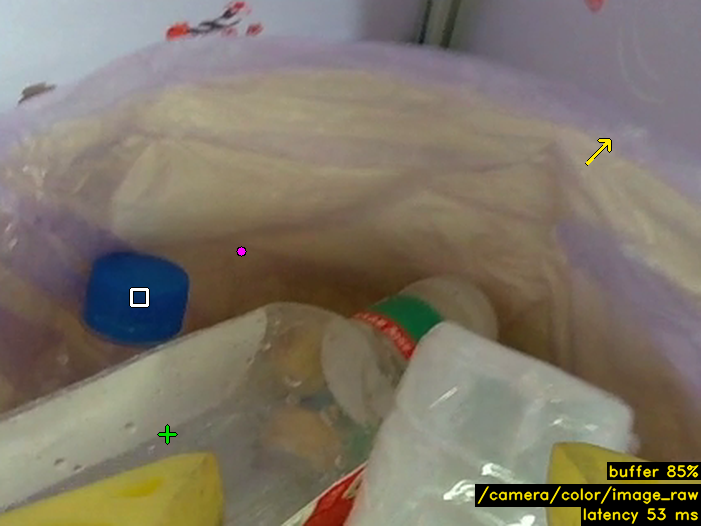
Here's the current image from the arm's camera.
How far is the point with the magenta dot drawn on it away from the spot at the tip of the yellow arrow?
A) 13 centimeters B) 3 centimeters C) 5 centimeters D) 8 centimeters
A) 13 centimeters
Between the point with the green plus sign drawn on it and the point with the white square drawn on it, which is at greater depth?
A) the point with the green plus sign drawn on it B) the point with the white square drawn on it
B) the point with the white square drawn on it
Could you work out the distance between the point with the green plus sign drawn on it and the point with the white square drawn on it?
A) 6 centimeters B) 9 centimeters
A) 6 centimeters
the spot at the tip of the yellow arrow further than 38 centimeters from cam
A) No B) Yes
A) No
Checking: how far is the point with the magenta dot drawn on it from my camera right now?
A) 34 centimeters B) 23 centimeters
B) 23 centimeters
